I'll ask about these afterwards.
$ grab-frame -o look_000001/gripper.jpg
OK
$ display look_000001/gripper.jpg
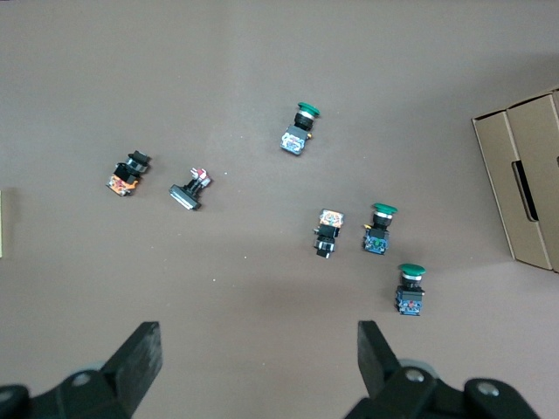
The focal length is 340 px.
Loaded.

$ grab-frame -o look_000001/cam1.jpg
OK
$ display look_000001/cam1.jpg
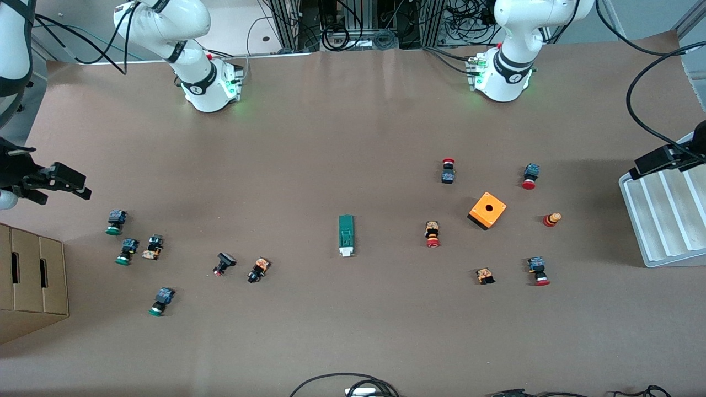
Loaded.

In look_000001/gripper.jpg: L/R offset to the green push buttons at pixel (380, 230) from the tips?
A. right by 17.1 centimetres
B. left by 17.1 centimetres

A

